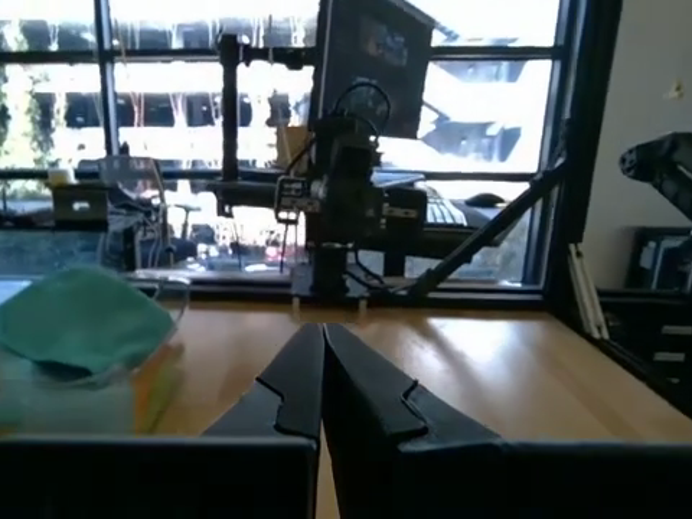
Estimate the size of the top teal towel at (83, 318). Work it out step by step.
True size ≈ 15.5 cm
Edge pixels: (6, 302), (168, 336)
Apparent size = sqrt((168 - 6)^2 + (336 - 302)^2) = 166 px
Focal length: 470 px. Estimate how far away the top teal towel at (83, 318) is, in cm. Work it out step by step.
Distance from the camera = focal length * true size / apparent size = 470 * 15.5 / 166 = 43.9 cm
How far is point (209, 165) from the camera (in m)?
2.76
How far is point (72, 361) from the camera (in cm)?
41.4
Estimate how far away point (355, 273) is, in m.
0.78
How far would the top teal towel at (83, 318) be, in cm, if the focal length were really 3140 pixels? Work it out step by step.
Distance from the camera = focal length * true size / apparent size = 3140 * 15.5 / 166 = 293.2 cm
